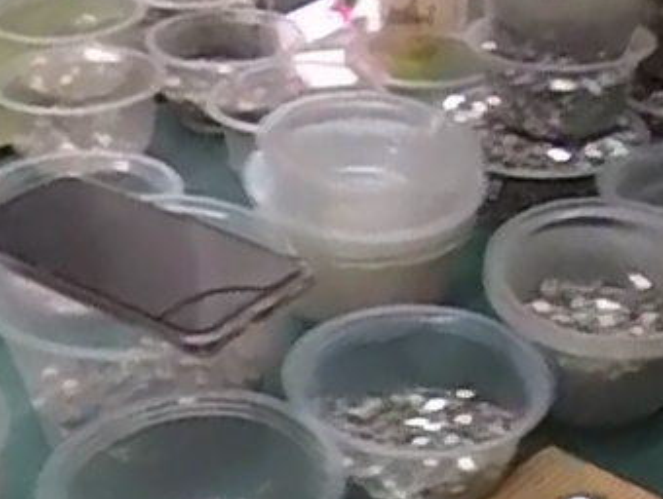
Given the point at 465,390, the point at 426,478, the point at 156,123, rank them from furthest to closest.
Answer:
the point at 156,123, the point at 465,390, the point at 426,478

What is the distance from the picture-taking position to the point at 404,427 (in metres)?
0.576

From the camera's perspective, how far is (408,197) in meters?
0.649

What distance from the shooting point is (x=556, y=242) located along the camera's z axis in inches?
25.73

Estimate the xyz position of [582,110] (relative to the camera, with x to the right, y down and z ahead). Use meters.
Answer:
(0.147, -0.082, 0.717)

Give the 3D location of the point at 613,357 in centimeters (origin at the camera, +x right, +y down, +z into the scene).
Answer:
(12.9, 5.0, 55.8)

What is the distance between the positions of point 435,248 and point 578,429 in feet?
0.385

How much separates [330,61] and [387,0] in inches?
6.14

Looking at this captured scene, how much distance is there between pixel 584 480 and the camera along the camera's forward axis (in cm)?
54.5

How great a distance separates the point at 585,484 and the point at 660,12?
0.351 m

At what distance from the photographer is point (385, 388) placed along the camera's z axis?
601mm

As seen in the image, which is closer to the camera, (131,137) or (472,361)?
(472,361)

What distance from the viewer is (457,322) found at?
0.578 m

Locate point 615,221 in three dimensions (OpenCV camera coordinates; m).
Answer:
(0.149, -0.015, 0.639)

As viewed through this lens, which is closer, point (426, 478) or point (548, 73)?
point (426, 478)

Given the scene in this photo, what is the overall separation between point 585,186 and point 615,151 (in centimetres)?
3.7

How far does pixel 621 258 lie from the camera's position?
0.643 m

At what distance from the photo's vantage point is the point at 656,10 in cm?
76.6

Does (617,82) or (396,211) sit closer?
(396,211)

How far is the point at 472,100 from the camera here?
30.33 inches

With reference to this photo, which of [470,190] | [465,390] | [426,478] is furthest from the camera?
[470,190]

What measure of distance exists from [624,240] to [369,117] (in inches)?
6.43

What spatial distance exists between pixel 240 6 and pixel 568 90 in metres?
0.351
